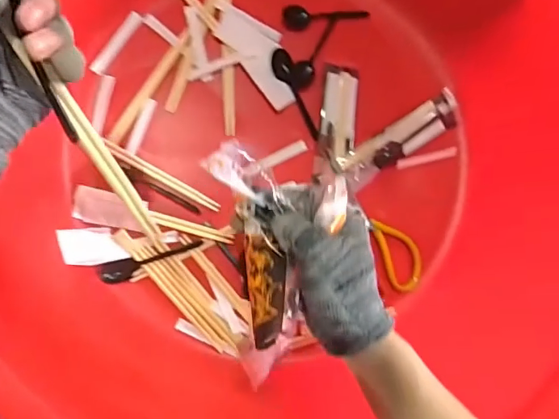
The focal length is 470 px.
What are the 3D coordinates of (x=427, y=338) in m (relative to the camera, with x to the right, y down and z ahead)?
(0.179, 0.157, 0.573)

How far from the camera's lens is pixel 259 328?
1.130 ft

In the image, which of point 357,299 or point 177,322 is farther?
point 177,322

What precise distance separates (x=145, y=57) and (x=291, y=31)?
18.9 centimetres

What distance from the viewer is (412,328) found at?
0.591m

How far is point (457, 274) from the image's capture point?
0.580 m

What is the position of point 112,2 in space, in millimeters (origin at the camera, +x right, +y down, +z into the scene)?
(-196, -244, 550)

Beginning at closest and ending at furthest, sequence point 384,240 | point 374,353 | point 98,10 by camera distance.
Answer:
1. point 374,353
2. point 98,10
3. point 384,240

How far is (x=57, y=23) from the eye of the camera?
27.7 cm

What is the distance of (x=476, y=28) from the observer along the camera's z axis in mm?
588

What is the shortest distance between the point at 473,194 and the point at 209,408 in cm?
41.1

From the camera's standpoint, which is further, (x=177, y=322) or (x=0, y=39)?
(x=177, y=322)

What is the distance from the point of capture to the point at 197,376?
0.537 metres

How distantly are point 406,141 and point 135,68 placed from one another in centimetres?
36.7

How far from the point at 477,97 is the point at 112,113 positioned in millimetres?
455

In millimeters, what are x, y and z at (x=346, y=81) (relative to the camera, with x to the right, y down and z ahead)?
(87, -166, 618)

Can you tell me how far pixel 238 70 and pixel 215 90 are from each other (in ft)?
0.127

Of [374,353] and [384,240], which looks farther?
[384,240]

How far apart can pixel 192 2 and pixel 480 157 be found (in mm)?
409

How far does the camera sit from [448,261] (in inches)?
23.67

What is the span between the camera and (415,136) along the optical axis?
64.7 cm

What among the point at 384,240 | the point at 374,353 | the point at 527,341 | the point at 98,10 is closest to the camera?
the point at 374,353

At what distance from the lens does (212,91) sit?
1.943 feet
